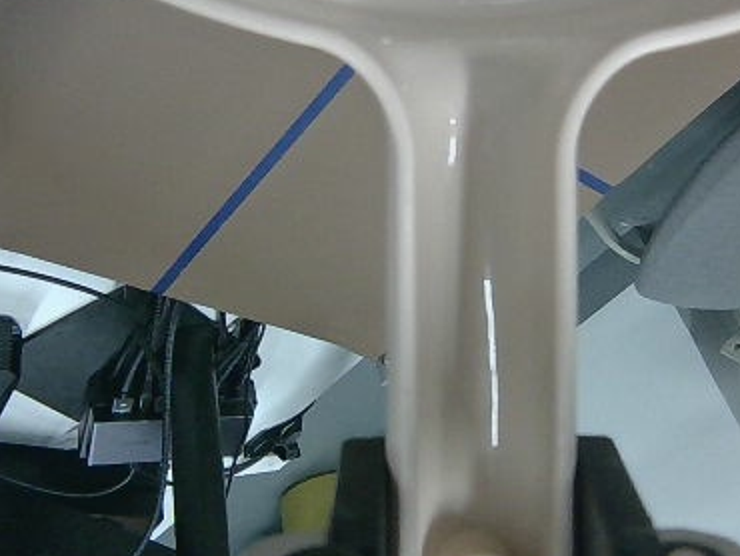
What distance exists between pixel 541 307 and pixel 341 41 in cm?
5.5

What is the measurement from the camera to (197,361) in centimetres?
76.4

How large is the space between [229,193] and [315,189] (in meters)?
0.055

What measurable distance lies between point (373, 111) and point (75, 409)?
1.463 ft

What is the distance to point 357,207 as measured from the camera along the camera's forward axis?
636 millimetres

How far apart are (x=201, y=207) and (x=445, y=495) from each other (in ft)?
1.555

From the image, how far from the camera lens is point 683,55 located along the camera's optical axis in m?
0.588

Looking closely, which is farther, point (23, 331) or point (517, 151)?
point (23, 331)

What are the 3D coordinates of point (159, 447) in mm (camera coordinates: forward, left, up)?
(833, 184, -148)

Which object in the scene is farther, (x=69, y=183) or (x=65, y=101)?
(x=69, y=183)

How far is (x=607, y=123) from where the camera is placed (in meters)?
0.621

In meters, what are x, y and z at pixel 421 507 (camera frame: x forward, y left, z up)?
(0.154, -0.008, -0.038)

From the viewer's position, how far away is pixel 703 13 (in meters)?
0.162

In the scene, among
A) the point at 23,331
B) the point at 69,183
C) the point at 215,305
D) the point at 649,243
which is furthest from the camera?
the point at 649,243

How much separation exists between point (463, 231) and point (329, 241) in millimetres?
498

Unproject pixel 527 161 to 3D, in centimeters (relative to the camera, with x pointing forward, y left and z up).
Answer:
(15.7, -2.7, 2.0)

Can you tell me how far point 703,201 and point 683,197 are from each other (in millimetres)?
33

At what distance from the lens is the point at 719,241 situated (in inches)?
56.37

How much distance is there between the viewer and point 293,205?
0.622 meters

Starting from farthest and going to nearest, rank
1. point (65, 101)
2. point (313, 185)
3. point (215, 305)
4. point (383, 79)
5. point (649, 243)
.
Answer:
point (649, 243) > point (215, 305) > point (313, 185) > point (65, 101) > point (383, 79)

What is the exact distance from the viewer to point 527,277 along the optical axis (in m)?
0.155

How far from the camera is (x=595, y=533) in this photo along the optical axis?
13.2 cm

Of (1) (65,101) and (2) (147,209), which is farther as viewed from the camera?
(2) (147,209)
